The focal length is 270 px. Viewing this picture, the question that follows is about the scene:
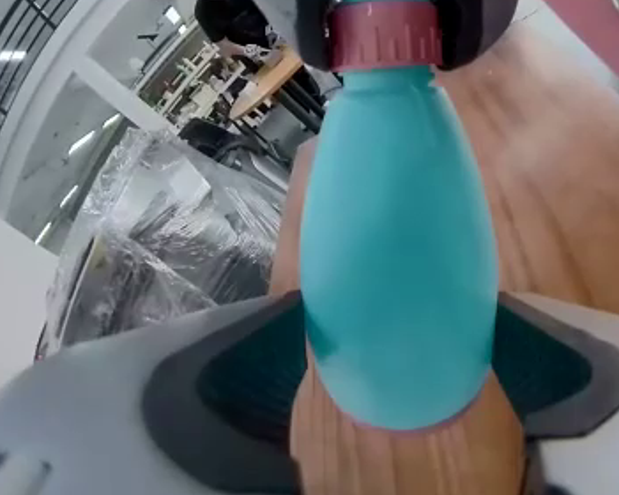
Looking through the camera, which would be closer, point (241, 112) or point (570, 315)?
point (570, 315)

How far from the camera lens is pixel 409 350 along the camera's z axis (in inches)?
2.76

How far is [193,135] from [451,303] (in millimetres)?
1522

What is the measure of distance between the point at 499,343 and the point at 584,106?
12.91 inches

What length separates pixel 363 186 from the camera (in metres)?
0.060

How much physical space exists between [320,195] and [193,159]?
28.98 inches

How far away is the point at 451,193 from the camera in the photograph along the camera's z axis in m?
0.056

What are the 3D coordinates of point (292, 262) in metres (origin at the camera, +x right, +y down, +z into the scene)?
(-0.028, 0.025, 0.478)

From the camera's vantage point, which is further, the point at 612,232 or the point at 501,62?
the point at 501,62

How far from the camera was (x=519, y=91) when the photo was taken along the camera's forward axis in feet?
0.801

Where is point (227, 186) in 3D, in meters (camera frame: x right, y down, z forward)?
(-0.221, -0.151, 0.720)

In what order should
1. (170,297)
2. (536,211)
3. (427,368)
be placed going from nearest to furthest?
(427,368) < (536,211) < (170,297)

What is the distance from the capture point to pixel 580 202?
16.9 cm

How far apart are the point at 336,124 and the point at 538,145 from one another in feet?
0.984

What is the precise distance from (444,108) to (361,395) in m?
0.089

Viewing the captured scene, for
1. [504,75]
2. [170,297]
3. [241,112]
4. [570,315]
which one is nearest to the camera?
[570,315]

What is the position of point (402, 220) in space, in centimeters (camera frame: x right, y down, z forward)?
(2.1, -0.6, 5.9)

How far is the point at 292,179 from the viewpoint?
60.7 centimetres

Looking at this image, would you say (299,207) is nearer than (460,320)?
No

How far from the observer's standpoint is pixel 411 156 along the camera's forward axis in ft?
0.177

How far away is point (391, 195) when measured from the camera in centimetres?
5.8

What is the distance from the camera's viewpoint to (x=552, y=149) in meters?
0.198

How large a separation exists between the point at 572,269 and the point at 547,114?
0.653ft
